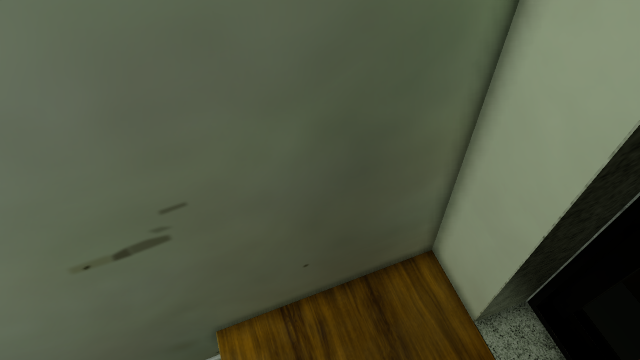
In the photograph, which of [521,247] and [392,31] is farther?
[521,247]

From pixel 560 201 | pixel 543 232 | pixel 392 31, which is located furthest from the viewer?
pixel 543 232

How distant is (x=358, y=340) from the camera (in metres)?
0.932

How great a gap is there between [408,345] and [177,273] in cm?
54.4

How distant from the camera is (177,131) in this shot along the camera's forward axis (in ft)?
1.499

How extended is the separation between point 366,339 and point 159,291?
47.8 cm

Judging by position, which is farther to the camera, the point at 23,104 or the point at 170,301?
the point at 170,301

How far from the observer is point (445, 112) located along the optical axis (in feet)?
1.985

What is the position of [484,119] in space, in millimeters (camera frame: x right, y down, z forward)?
(258, -95, 632)

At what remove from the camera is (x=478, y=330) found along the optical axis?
92.8 cm

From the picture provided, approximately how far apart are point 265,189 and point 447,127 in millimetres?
302

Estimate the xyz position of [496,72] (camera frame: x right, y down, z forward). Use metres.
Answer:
(0.249, -0.151, 0.566)

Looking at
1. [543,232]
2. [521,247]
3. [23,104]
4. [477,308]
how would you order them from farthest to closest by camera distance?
[477,308] > [521,247] > [543,232] > [23,104]

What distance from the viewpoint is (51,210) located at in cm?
48.4

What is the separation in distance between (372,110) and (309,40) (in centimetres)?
15.5

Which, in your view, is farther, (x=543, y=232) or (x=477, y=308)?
(x=477, y=308)

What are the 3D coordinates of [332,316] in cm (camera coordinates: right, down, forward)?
(3.0, 32.9, 96.8)

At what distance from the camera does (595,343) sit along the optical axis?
0.827m

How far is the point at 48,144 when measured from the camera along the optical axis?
1.353 ft

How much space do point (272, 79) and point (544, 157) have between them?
0.367m

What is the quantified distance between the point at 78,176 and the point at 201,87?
18.1 centimetres

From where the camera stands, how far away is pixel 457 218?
841 millimetres

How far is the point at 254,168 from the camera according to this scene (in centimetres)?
55.3
